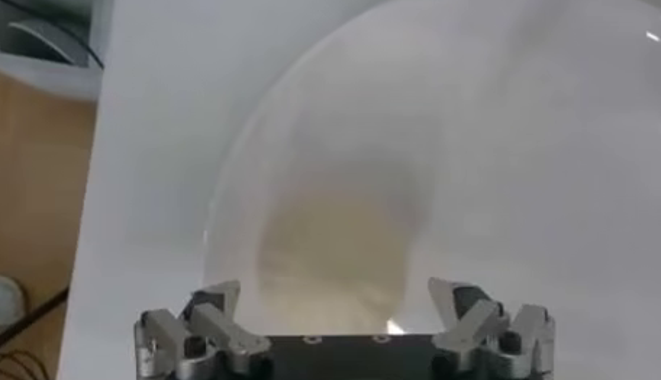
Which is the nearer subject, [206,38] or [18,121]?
[206,38]

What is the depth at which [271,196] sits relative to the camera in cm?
25.7

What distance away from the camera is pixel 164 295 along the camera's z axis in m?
0.28

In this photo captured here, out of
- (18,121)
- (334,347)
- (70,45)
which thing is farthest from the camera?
(18,121)

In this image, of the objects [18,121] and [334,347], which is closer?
[334,347]

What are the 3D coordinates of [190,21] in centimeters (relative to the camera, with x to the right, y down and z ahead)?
(-8.0, -9.6, 26.7)

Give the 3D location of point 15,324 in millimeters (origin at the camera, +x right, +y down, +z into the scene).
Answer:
(-636, 270, 938)

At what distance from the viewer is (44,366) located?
101.4 centimetres

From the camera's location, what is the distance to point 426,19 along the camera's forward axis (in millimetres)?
241

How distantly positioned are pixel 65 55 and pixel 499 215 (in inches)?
29.89

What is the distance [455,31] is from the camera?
24.3 cm

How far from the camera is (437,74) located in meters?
0.25

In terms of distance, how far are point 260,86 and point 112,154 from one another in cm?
9.5

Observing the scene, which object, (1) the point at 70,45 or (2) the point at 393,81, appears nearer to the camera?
(2) the point at 393,81

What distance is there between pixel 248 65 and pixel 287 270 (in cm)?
11.6

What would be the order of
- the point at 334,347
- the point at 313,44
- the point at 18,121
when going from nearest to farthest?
the point at 334,347 → the point at 313,44 → the point at 18,121

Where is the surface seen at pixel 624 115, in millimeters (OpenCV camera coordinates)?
(152, -39, 250)

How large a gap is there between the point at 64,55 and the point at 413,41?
2.356 ft

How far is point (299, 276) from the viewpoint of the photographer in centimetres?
26.5

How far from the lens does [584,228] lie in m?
0.26

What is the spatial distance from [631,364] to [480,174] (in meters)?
0.13

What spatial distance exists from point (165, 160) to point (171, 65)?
5.4 cm

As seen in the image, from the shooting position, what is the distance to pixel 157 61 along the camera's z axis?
26.9 centimetres
